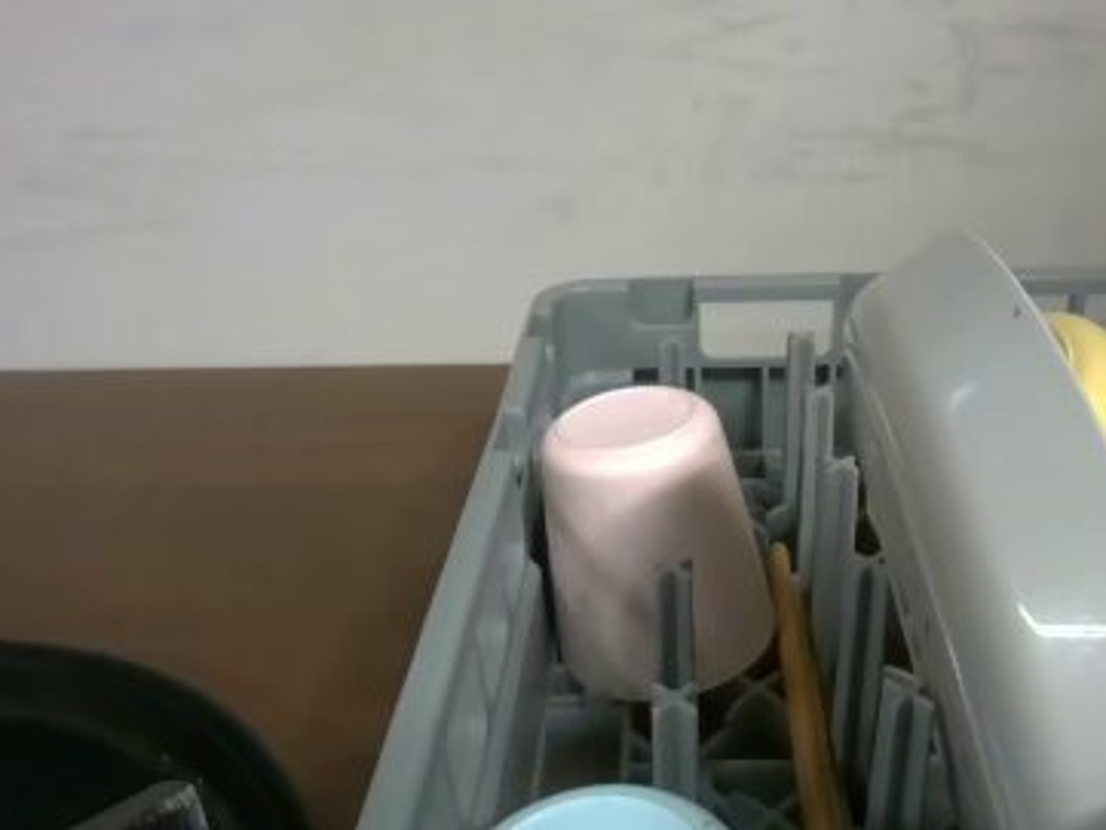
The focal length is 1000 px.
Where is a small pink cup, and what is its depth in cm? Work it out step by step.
Pixel: (641, 488)
Opposite edges: (553, 559), (749, 522)
Span in the image = sqrt((749 - 553)^2 + (559 - 522)^2) = 199 px
Physical span: about 6.4 cm
Distance = focal length * physical span / span in the image = 1000 * 6.4 / 199 = 32.2 cm
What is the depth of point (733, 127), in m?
0.562
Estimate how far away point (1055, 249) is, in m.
0.594
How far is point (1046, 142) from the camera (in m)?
0.564
